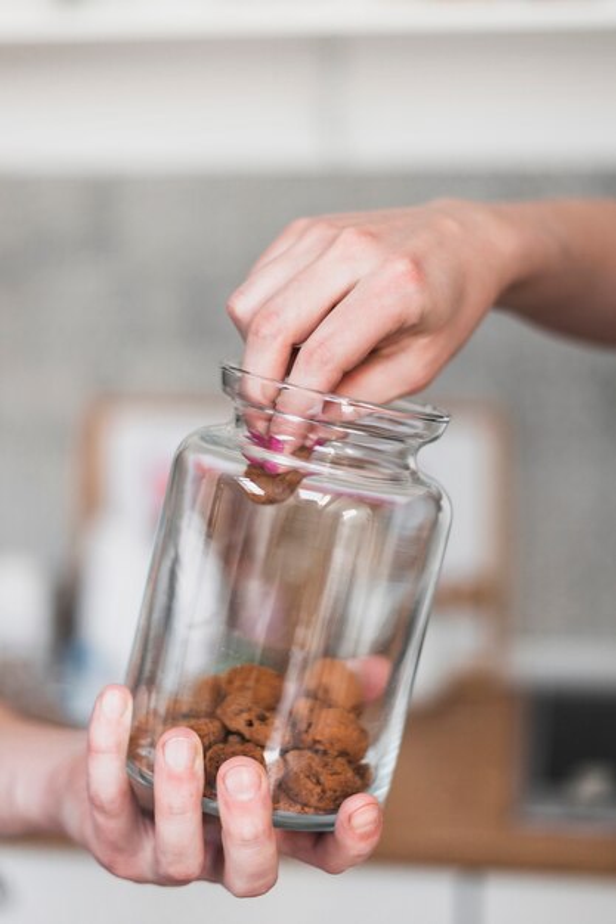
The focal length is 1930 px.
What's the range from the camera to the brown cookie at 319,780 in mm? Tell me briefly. Roughly 769 millimeters from the viewpoint.
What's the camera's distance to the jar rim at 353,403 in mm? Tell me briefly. About 770 millimeters from the camera.
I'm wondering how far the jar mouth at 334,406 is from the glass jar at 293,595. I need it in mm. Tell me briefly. 82 millimeters or so.
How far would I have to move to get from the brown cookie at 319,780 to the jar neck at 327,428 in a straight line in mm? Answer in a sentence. I'd say 141 millimeters.
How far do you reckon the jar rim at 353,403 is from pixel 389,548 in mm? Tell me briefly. ~78 millimeters
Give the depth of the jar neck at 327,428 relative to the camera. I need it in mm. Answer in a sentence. Its depth is about 781 millimeters.
